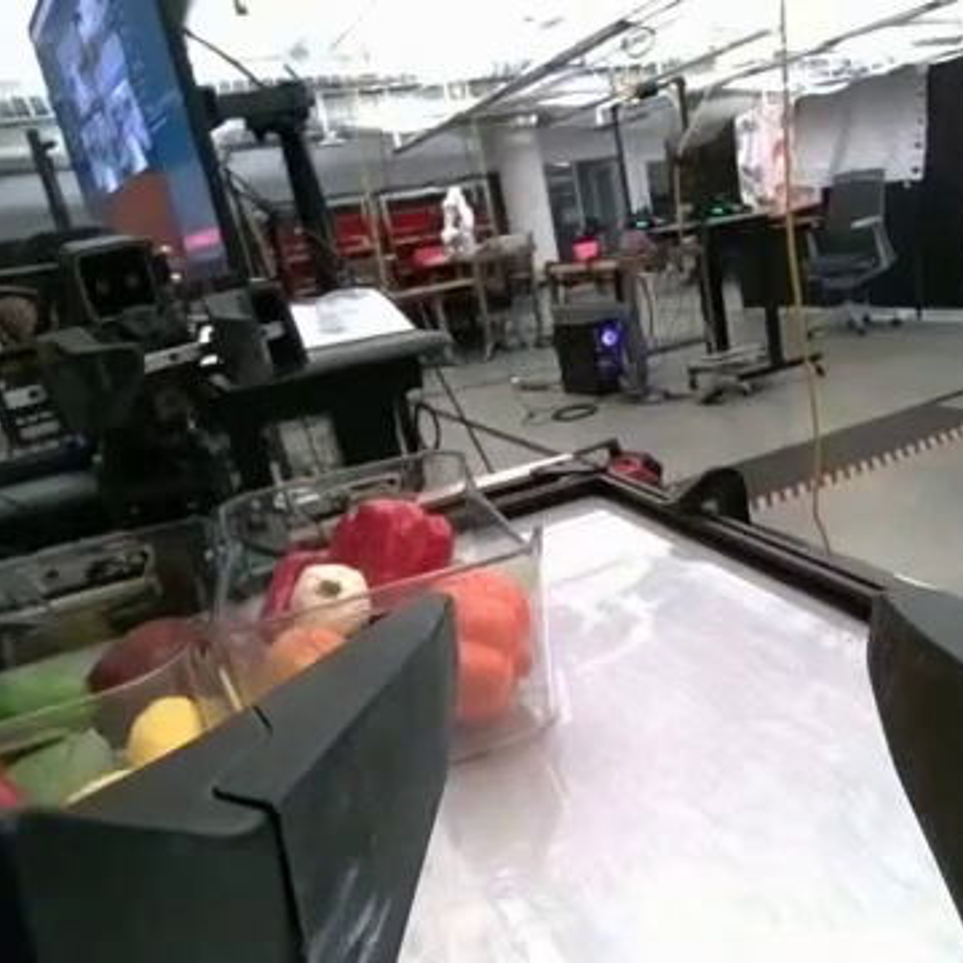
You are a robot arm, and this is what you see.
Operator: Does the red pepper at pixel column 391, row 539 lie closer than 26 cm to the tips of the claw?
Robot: No.
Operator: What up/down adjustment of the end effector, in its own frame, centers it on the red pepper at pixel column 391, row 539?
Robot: 15.6 cm down.
